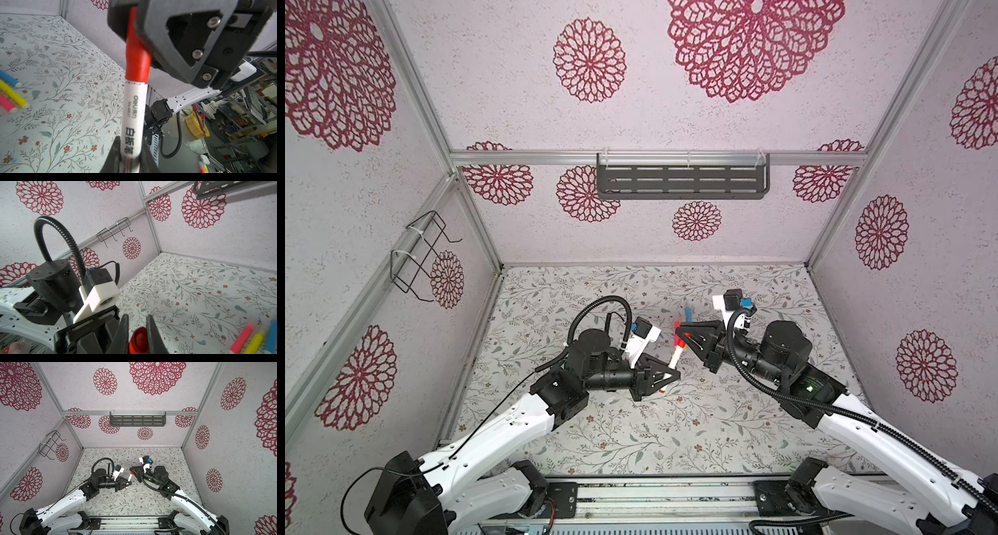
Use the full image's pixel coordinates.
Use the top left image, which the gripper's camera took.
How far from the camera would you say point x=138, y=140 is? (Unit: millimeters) Its depth is about 63 mm.
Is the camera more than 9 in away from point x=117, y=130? yes
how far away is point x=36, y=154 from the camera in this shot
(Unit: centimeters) Approximately 22.7 cm.
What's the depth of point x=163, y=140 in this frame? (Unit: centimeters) Somewhere near 47.6 cm.
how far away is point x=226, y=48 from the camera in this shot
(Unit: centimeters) It's about 8.7 cm away.
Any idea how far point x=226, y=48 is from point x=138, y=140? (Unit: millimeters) approx 107 mm
